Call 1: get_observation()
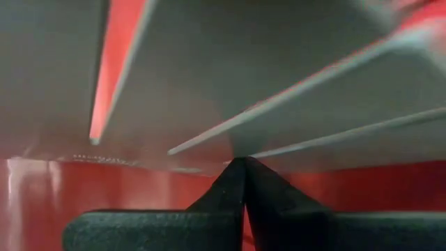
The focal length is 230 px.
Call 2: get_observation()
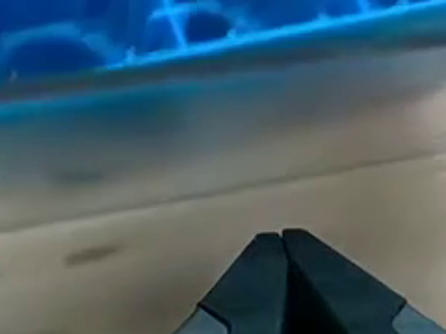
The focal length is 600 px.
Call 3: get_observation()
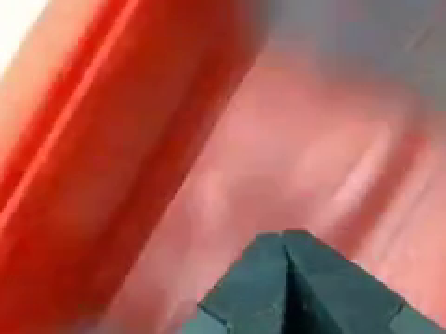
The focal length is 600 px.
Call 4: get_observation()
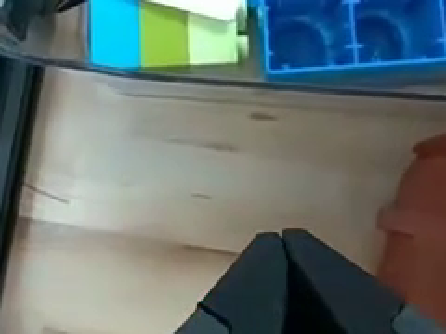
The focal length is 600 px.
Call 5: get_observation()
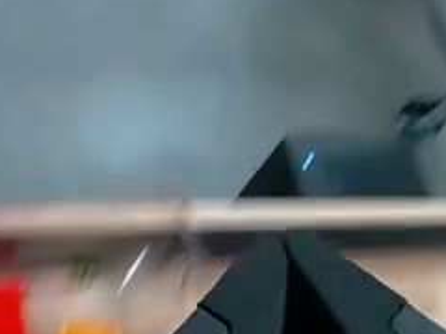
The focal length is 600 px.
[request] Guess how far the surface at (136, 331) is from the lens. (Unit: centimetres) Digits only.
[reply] 37.0
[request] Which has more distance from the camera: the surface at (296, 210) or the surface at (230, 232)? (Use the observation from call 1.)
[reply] surface at (296, 210)
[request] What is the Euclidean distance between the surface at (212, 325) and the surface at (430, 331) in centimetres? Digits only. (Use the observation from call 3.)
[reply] 2.4
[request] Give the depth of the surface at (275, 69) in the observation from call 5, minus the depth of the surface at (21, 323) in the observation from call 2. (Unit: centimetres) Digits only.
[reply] 158.8
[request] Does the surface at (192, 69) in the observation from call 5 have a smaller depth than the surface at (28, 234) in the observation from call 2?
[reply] No
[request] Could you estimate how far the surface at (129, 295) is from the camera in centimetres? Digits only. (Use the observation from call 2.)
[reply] 14.1
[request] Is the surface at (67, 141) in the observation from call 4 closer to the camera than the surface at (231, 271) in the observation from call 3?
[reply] No
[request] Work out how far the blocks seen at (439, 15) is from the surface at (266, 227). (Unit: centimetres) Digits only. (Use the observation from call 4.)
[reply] 11.5
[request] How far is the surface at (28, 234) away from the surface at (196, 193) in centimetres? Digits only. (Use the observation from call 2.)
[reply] 4.1
